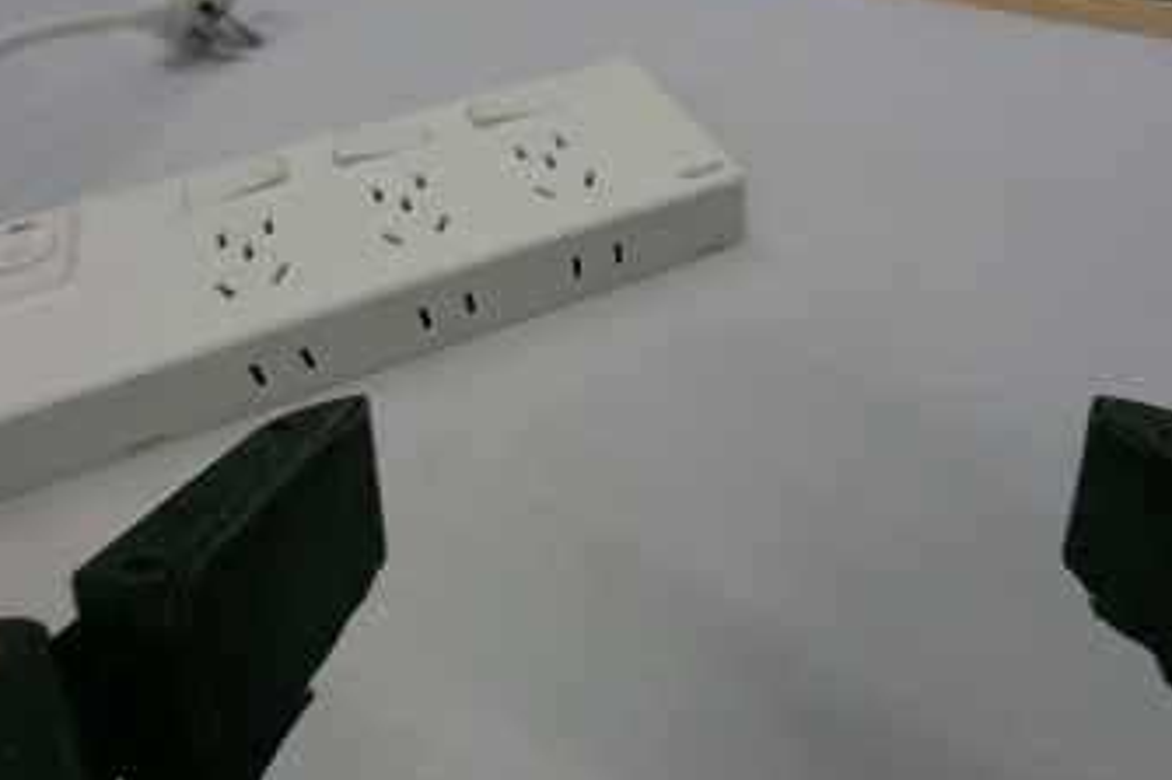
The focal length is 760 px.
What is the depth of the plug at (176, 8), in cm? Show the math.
True size ≈ 4.1 cm
Edge pixels: (140, 14), (234, 1)
Size in the image = sqrt((234 - 140)^2 + (14 - 1)^2) = 95 px
Depth = focal length * true size / size in the image = 760 * 4.1 / 95 = 32.8 cm
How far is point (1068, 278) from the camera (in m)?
0.218
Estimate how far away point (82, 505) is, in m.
0.181
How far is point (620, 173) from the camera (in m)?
0.222
